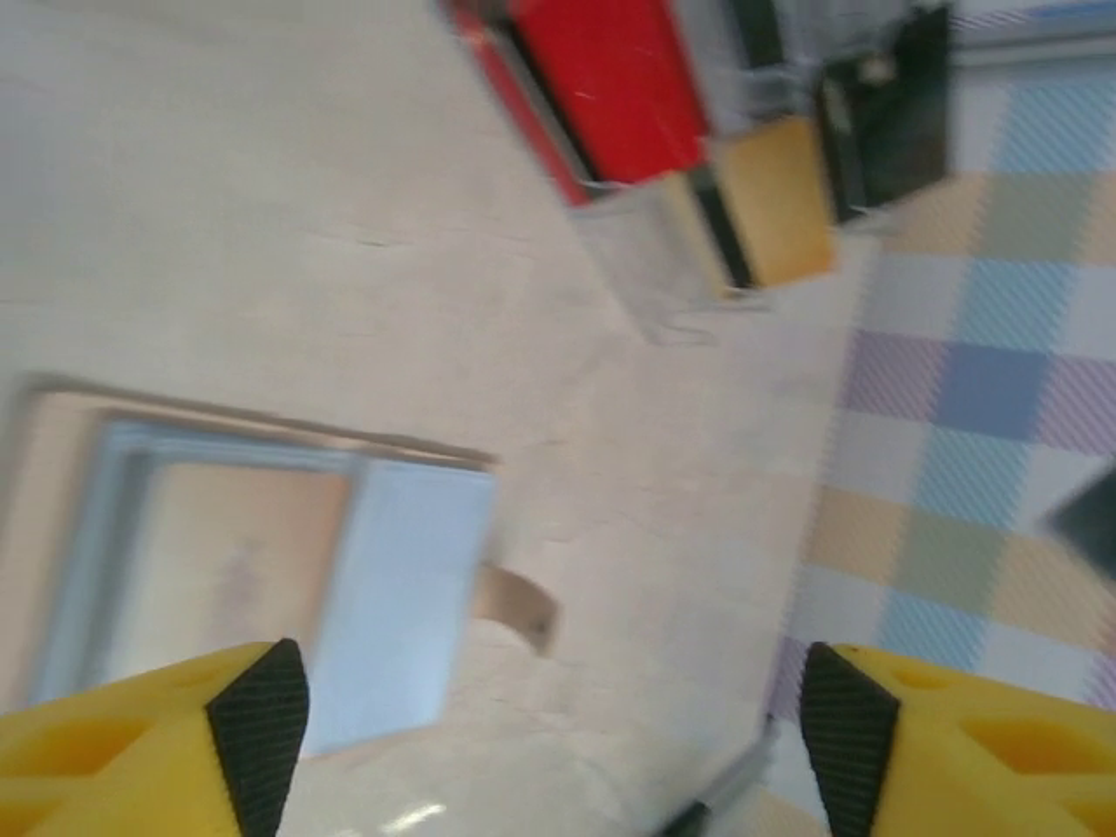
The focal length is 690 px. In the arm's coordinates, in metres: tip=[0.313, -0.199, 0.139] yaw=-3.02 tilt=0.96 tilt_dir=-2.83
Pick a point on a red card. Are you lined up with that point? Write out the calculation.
Red card: at (611, 89)
Spot straight below the gripper: (152, 495)
Gap right in the picture ~ 0.148 m
Gap up in the picture ~ 0.100 m
Picture right, in the arm's axes = (cos(yaw), sin(yaw)) = (cos(-3.02), sin(-3.02)) = (-0.993, -0.121)
Picture up, in the arm's axes = (-sin(yaw), cos(yaw)) = (0.121, -0.993)
Move = gap right * picture right + gap up * picture up = 0.148 * (-0.993, -0.121) + 0.100 * (0.121, -0.993) = (-0.135, -0.117) m
Target = tip + move = (0.313, -0.199) + (-0.135, -0.117) = (0.178, -0.316) m
Distance to move = sqrt((-0.135)**2 + (-0.117)**2) = 0.179 m
Lined up (within 0.02 m)? 0.179 >= 0.02, so no
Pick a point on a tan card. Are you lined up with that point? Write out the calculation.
Tan card: at (778, 201)
Spot straight below the gripper: (152, 495)
Gap right in the picture ~ 0.228 m
Gap up in the picture ~ 0.065 m
Picture right, in the arm's axes = (cos(yaw), sin(yaw)) = (cos(-3.02), sin(-3.02)) = (-0.993, -0.121)
Picture up, in the arm's axes = (-sin(yaw), cos(yaw)) = (0.121, -0.993)
Move = gap right * picture right + gap up * picture up = 0.228 * (-0.993, -0.121) + 0.065 * (0.121, -0.993) = (-0.219, -0.092) m
Target = tip + move = (0.313, -0.199) + (-0.219, -0.092) = (0.094, -0.291) m
Distance to move = sqrt((-0.219)**2 + (-0.092)**2) = 0.238 m
Lined up (within 0.02 m)? 0.238 >= 0.02, so no
